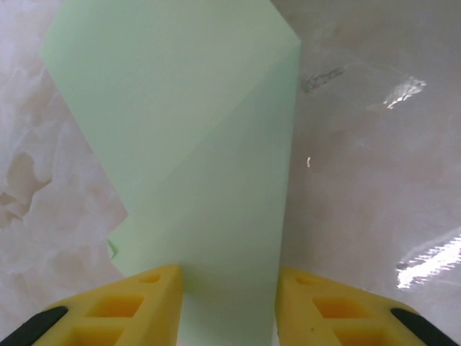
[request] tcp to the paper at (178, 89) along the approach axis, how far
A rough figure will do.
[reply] 2 inches
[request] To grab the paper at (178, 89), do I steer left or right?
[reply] left
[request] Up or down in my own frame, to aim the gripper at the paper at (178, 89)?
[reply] up
